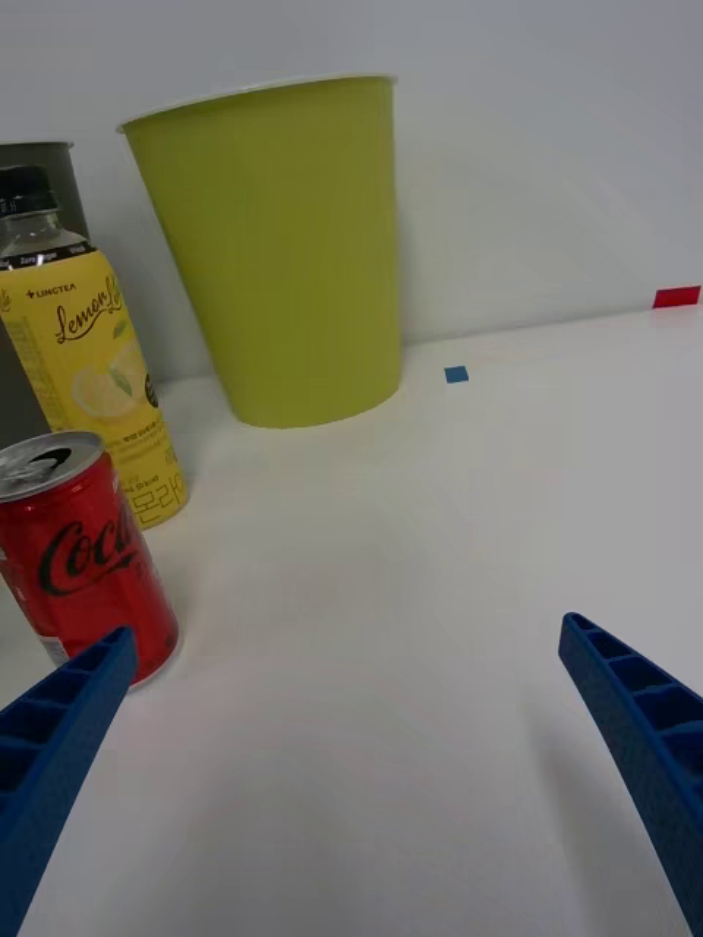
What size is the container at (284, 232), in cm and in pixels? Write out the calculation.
Real span ≈ 22.6 cm
Edges: (254, 90), (304, 424)
Span in pixels = √((304 - 254)² + (424 - 90)²) = 338 px
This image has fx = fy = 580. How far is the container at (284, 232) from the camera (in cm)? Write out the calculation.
Depth = focal length × real span / span in pixels = 580 × 22.6 / 338 = 38.8 cm
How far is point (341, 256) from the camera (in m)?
0.405
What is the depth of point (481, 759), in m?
0.196
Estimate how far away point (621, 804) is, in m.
0.176
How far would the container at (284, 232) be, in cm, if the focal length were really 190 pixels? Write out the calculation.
Depth = focal length × real span / span in pixels = 190 × 22.6 / 338 = 12.7 cm
